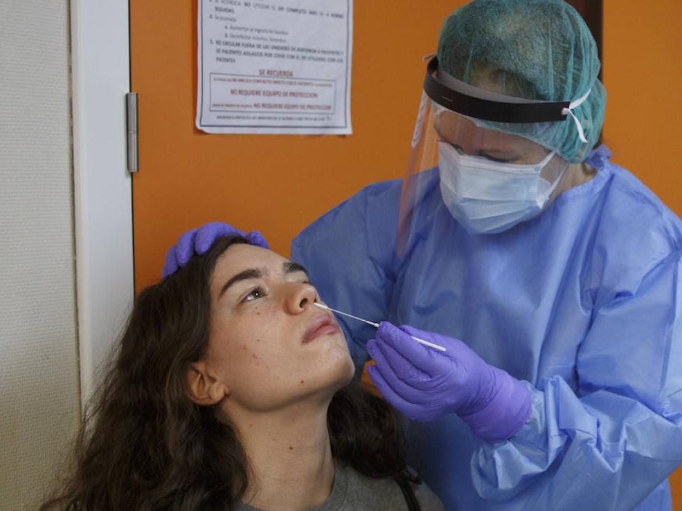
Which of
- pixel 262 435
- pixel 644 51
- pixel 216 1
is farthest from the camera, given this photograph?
pixel 644 51

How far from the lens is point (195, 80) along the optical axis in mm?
1714

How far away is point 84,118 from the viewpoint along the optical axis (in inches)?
62.3

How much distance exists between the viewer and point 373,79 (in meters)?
1.97

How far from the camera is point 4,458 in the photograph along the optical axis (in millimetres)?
1588

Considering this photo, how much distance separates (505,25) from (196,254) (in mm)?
668

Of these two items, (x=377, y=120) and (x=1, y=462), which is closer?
(x=1, y=462)

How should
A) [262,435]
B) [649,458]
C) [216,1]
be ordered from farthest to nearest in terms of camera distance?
[216,1] → [262,435] → [649,458]

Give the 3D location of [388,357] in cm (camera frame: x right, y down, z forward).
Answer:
(7, 16, 127)

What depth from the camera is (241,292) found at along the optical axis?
4.74 feet

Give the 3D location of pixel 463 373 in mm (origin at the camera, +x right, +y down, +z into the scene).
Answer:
(177, 170, 1205)

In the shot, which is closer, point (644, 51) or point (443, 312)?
point (443, 312)

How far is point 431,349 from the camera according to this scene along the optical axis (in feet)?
4.03

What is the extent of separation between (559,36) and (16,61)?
37.8 inches

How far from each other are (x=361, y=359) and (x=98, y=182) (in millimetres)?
637

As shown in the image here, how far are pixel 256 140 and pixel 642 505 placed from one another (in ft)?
3.44

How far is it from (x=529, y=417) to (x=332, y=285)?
567mm

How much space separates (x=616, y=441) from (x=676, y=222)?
1.37 feet

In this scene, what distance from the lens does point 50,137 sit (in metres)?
1.57

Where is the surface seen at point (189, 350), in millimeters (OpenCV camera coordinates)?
(-260, 162, 1417)

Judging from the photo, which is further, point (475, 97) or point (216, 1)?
point (216, 1)

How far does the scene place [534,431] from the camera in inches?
48.2

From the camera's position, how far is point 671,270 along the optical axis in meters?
1.32
